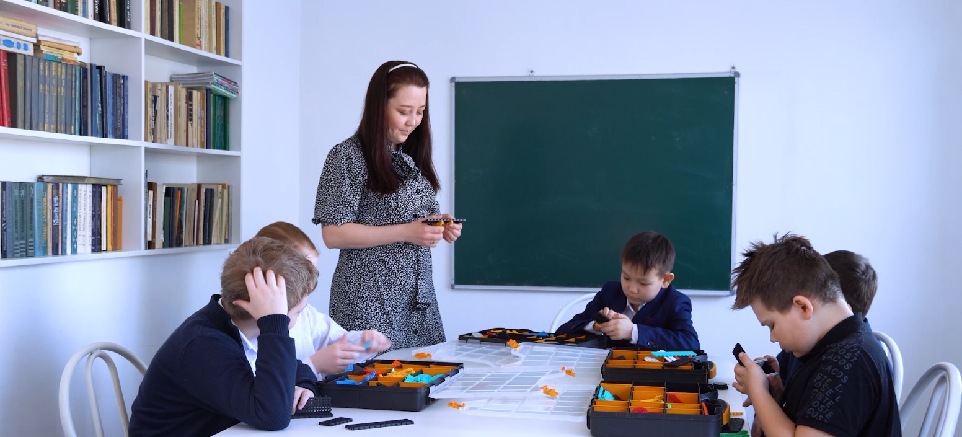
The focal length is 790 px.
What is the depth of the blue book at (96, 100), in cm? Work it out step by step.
Edge pixels: (95, 65), (97, 137)
Physical size: about 26.2 cm
Size in the image = sqrt((97 - 95)^2 + (137 - 65)^2) = 72 px
Depth = focal length * physical size / size in the image = 790 * 26.2 / 72 = 287.5 cm
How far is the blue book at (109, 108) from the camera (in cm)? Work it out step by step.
Edge pixels: (107, 70), (109, 137)
Physical size: about 25.1 cm
Size in the image = sqrt((109 - 107)^2 + (137 - 70)^2) = 67 px
Depth = focal length * physical size / size in the image = 790 * 25.1 / 67 = 296.0 cm
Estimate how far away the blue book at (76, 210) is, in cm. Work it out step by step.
Edge pixels: (77, 184), (74, 253)
Physical size: about 24.3 cm
Size in the image = sqrt((77 - 74)^2 + (253 - 184)^2) = 69 px
Depth = focal length * physical size / size in the image = 790 * 24.3 / 69 = 278.2 cm
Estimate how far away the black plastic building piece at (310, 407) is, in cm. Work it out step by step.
Edge pixels: (292, 416), (332, 414)
Physical size: about 7.7 cm
Size in the image = sqrt((332 - 292)^2 + (416 - 414)^2) = 40 px
Depth = focal length * physical size / size in the image = 790 * 7.7 / 40 = 152.1 cm
